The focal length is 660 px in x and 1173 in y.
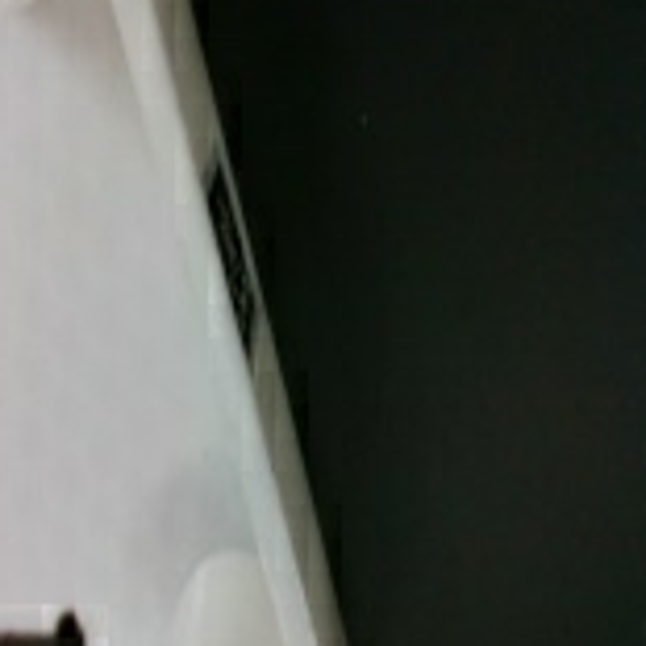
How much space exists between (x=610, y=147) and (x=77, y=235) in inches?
4.78

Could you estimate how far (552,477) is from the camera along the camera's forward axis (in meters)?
0.167

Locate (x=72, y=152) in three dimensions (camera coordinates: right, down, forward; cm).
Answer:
(-5.5, -2.1, 14.6)

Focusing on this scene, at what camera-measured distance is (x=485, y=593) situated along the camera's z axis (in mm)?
173

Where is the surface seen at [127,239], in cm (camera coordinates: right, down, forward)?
(-4.5, -1.1, 15.0)

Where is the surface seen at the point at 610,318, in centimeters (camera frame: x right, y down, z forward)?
(6.9, -0.1, 15.9)

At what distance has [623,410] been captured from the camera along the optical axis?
0.536 feet

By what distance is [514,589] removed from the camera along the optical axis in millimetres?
173

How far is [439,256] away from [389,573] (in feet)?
0.162

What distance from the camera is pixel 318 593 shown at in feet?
0.504

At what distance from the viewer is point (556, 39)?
0.477 feet

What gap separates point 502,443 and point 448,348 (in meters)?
0.021

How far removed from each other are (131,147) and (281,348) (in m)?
0.043

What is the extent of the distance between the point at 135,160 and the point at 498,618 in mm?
113

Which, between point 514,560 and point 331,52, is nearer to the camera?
point 331,52

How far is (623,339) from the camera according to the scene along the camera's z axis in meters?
0.160

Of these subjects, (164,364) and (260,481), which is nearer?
(260,481)

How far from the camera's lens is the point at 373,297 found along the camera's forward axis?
0.512ft

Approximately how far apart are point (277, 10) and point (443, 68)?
37 millimetres

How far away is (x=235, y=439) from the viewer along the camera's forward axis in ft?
0.426

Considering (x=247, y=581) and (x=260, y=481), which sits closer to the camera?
(x=260, y=481)
